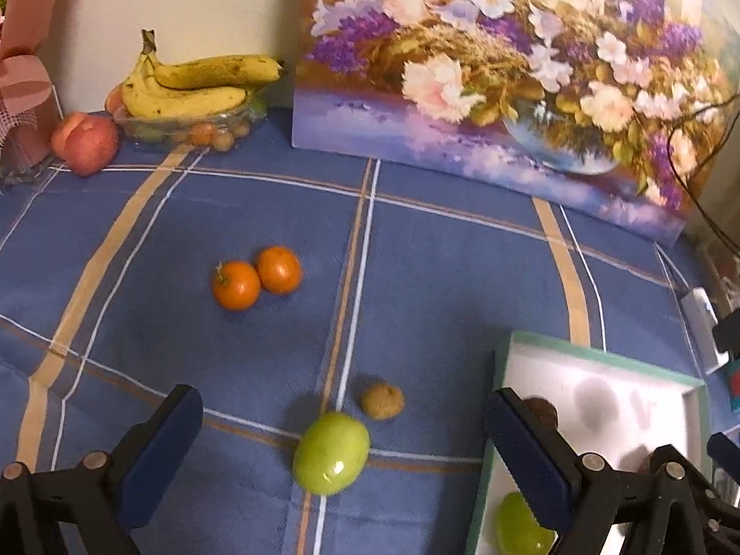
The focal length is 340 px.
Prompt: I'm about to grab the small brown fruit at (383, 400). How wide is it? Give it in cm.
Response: 2.8 centimeters.

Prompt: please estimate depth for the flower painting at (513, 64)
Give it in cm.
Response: 25.7 centimeters.

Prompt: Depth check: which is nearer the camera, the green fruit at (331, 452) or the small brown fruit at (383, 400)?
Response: The green fruit.

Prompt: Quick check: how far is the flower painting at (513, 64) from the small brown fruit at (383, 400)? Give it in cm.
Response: 33.5 centimeters.

